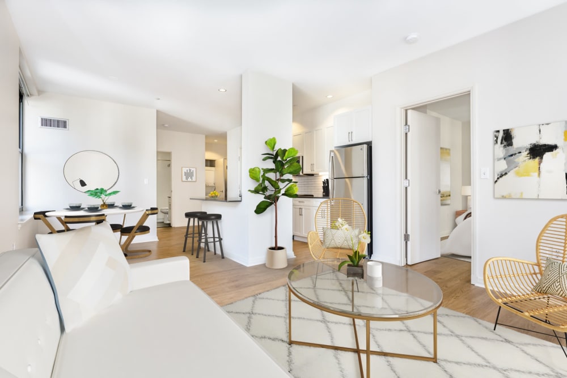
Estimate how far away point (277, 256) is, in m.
3.561
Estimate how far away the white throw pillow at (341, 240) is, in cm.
287.5
